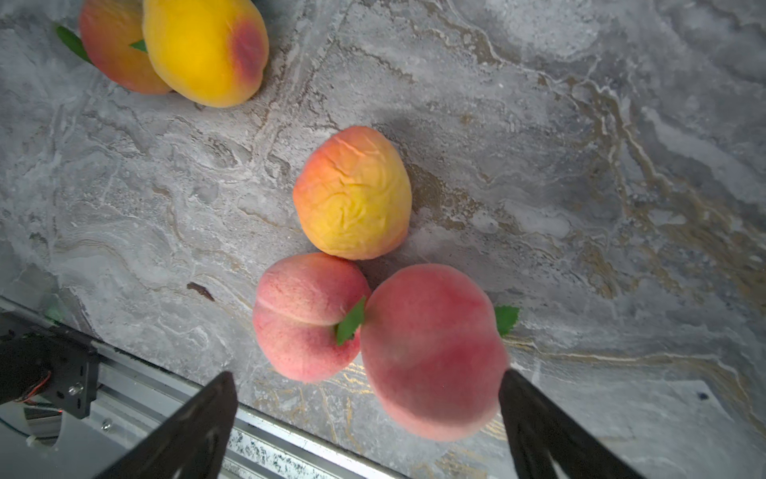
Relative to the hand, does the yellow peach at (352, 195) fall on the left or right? left
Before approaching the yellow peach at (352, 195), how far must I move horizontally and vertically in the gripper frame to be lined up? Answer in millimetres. 11 mm to the left and 44 mm up
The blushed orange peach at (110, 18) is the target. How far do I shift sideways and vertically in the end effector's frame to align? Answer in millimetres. 198 mm to the left and 134 mm up
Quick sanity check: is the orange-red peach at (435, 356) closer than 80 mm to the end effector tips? yes
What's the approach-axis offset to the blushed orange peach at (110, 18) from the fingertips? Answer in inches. approx. 7.2 in
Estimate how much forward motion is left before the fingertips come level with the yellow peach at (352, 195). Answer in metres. approx. 0.066 m
